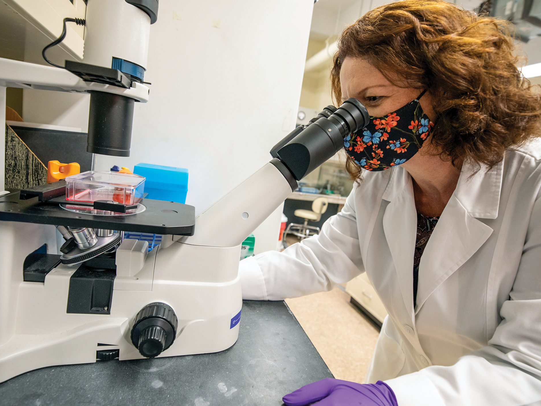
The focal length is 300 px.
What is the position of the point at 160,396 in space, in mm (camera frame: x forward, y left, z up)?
(463, 174, -304)

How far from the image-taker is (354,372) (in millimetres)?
1909

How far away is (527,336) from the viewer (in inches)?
20.9

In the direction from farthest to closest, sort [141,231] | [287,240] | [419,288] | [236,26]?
[287,240] > [236,26] > [419,288] > [141,231]

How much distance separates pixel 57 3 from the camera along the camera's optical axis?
1.82 ft

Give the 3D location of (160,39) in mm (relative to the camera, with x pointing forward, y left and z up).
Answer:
(1101, 413, 613)

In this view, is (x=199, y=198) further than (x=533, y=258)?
Yes

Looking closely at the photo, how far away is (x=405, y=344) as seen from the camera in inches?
36.6

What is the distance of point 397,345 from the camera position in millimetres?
992

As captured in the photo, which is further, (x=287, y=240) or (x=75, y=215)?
(x=287, y=240)

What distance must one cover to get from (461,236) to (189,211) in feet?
2.09

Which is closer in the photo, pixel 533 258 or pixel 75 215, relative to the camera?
pixel 75 215

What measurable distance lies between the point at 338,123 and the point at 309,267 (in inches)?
18.1

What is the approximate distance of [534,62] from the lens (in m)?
2.79

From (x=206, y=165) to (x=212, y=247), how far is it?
73cm

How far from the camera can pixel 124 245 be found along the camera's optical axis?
1.73ft

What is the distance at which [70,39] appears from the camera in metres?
0.65

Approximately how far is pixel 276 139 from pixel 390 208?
0.61 m

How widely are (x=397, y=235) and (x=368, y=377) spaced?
0.63 meters

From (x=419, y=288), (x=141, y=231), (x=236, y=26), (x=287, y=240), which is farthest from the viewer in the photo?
(x=287, y=240)

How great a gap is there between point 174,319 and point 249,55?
3.50ft

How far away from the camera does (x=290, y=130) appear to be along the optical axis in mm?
1341

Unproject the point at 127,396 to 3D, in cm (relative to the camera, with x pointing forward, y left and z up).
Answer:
(45, 22, -30)
